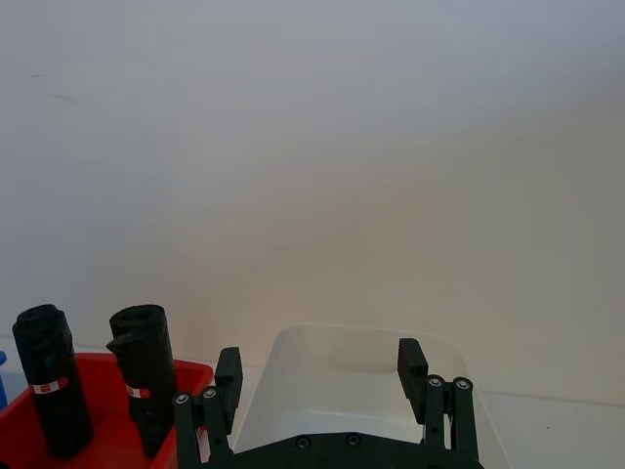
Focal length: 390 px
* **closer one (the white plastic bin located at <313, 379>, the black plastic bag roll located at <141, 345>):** the black plastic bag roll
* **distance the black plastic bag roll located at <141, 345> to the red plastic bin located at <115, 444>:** 15.7 cm
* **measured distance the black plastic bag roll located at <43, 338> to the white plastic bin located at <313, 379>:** 27.5 cm
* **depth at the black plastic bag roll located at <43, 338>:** 34.5 cm
